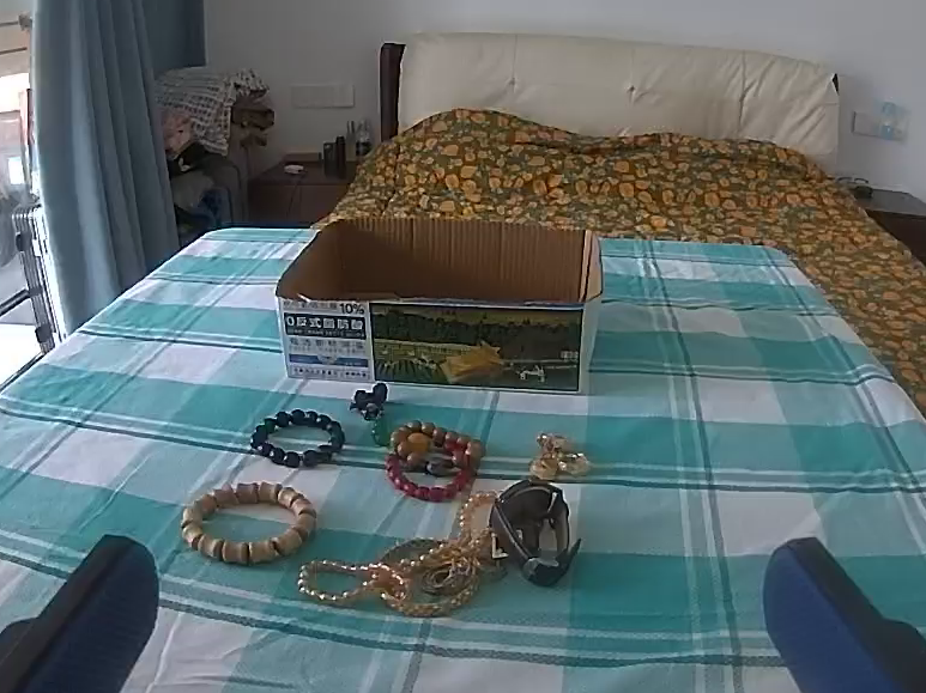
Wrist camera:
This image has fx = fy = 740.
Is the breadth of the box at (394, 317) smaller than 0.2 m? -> no
